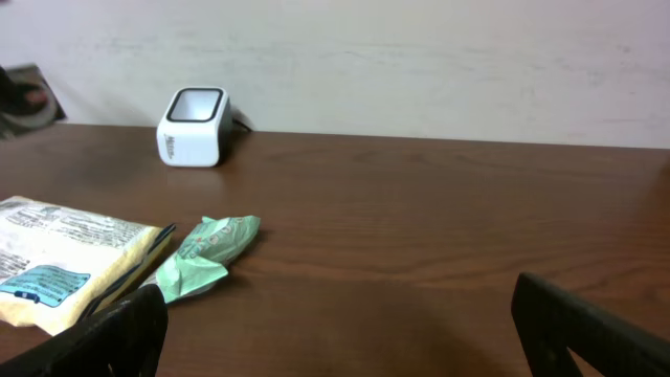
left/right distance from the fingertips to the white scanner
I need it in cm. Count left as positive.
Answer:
19.2
